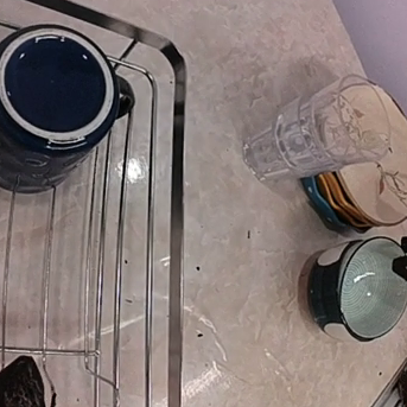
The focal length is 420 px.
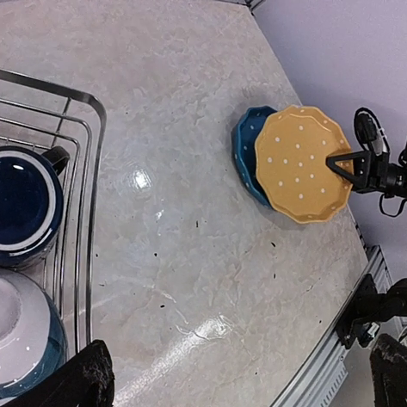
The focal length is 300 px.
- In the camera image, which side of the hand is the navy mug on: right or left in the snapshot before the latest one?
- Left
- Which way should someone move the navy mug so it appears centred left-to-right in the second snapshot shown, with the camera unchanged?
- Right
